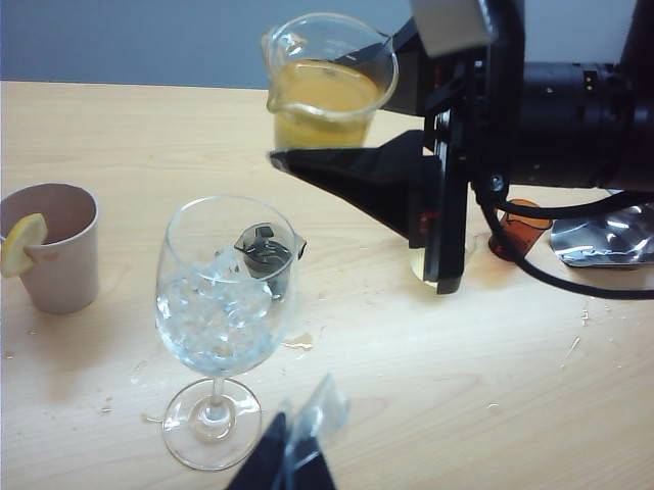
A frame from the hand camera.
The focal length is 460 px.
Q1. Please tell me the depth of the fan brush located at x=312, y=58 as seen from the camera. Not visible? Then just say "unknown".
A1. unknown

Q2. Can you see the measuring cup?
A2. Yes.

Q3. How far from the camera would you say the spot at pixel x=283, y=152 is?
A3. About 229 mm.

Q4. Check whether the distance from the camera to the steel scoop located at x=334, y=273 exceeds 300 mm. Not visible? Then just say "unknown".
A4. unknown

